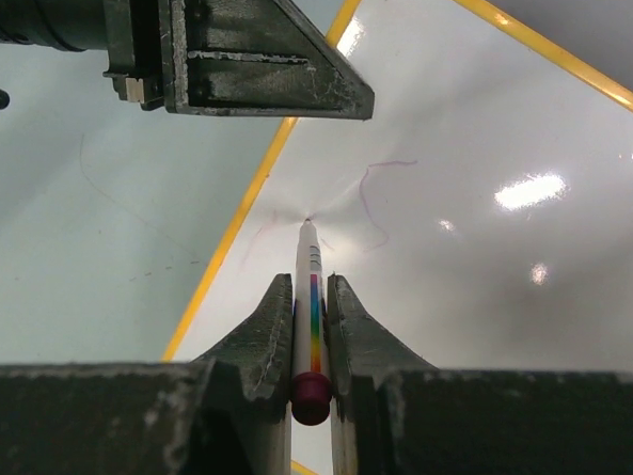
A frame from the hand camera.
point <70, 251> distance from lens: 33.6 centimetres
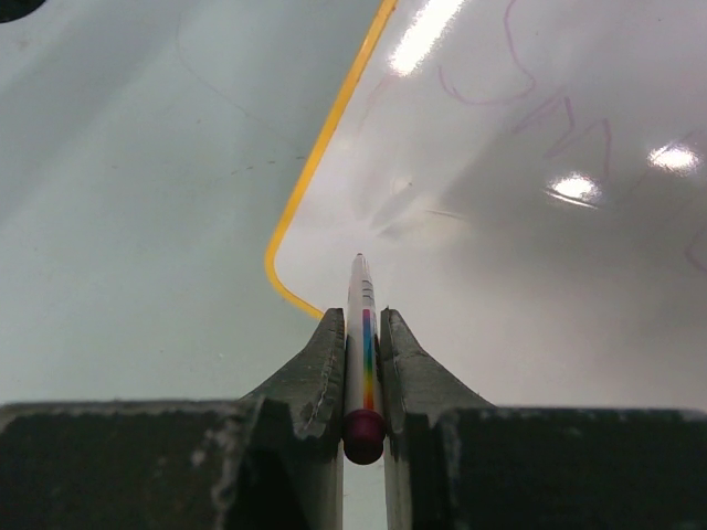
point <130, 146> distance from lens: 32.4 centimetres
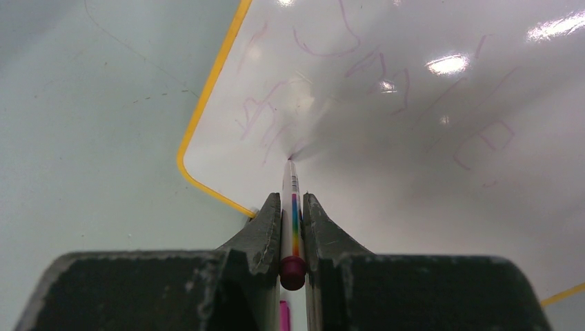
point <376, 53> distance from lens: 17.4 centimetres
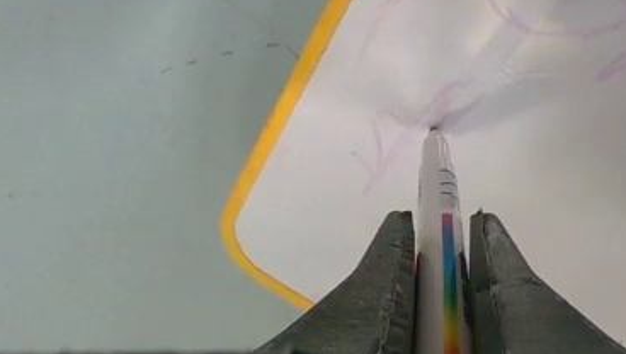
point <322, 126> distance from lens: 24.3 centimetres
